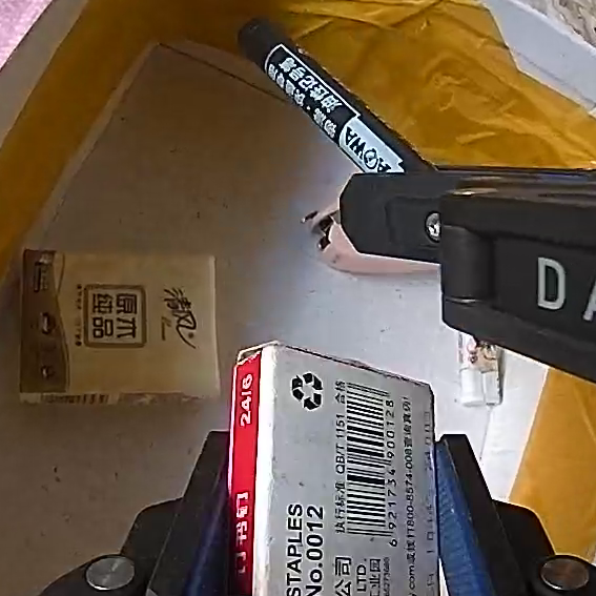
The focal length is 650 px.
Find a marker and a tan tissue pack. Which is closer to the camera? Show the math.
Marker: pixel (327, 98), depth ≈ 17.0 cm
Tan tissue pack: pixel (117, 329), depth ≈ 22.5 cm
Comparison: 17.0 < 22.5
Closer: marker
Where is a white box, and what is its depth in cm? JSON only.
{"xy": [43, 66], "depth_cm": 17.0}
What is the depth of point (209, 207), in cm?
28.1
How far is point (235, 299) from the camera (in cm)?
27.3
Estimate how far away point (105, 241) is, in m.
0.258
